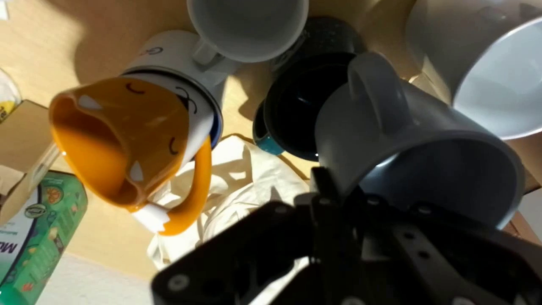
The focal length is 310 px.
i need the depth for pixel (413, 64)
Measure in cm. 31.6 centimeters
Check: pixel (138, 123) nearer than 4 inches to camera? no
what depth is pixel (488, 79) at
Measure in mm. 207 millimeters
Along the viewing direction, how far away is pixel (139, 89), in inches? 7.8 inches
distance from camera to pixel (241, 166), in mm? 394 millimeters
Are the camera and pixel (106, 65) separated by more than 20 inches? no
